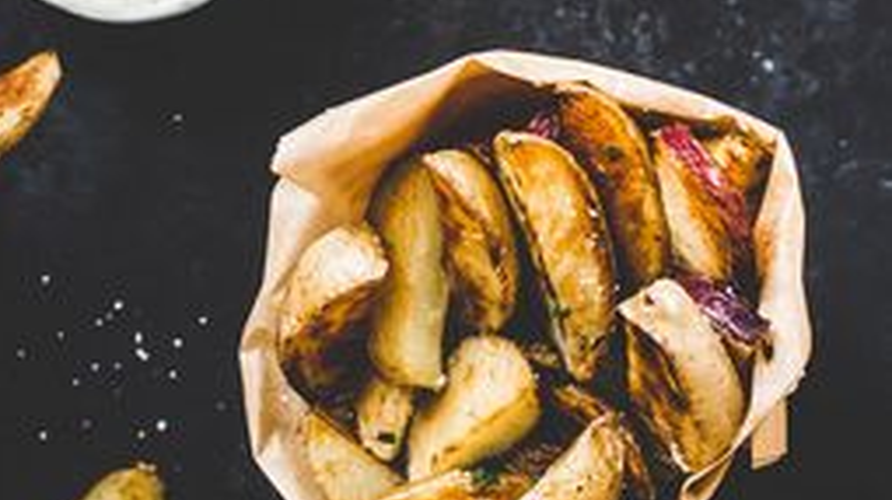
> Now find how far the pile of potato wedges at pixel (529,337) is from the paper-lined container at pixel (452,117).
0.061 m
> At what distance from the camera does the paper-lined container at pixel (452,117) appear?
0.810 m
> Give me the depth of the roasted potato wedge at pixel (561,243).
0.761 m
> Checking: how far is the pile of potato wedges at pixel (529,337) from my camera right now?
0.796 m
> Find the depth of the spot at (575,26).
0.874 m
